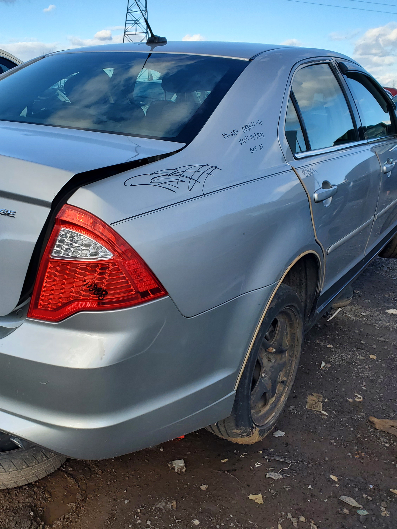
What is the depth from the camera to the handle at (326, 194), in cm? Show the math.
Edges: (313, 197), (337, 188)
True size across the line of sight ≈ 9.2 cm
Size in the image = √((337 - 313)² + (197 - 188)²) = 26 px
Focal length ≈ 530 px
Depth = focal length · true size / size in the image = 530 · 9.2 / 26 = 187.5 cm
